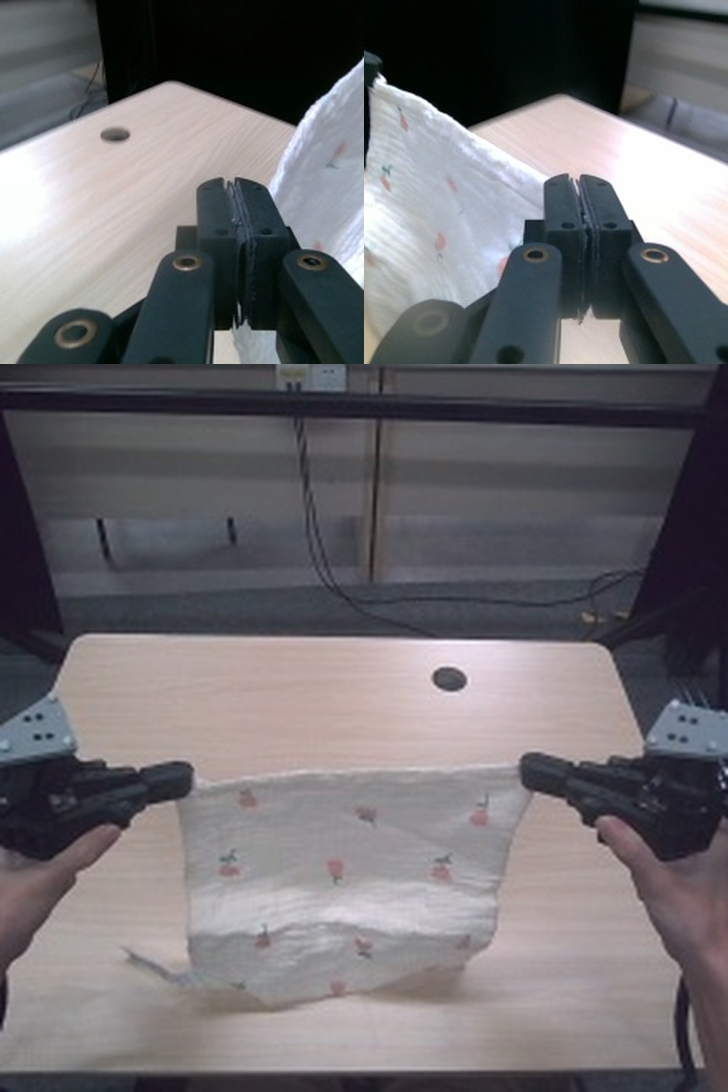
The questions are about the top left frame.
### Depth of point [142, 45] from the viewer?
133.4 centimeters

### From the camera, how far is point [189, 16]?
116.5 centimeters

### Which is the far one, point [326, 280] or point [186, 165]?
point [186, 165]

